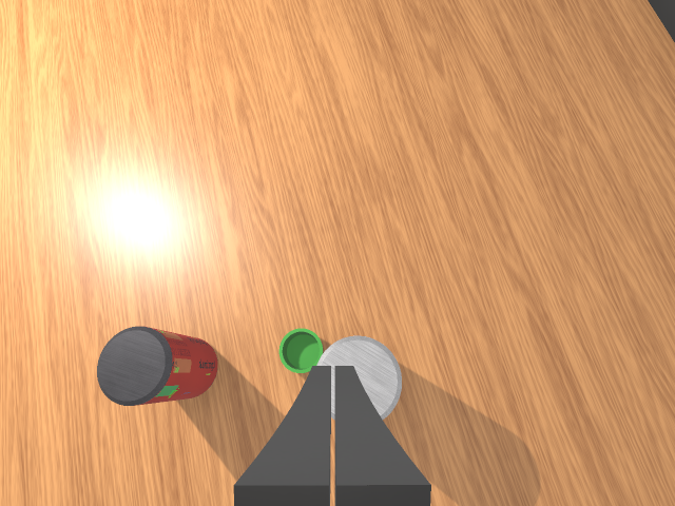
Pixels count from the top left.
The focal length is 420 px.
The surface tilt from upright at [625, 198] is 90°.
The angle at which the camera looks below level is 73°.
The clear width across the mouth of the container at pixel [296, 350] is 4 cm.
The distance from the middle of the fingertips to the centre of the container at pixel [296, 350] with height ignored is 7 cm.
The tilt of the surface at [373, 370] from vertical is 90°.
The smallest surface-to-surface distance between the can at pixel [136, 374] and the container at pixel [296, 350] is 7 cm.
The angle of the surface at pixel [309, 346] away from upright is 90°.
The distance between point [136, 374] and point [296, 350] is 17 cm.
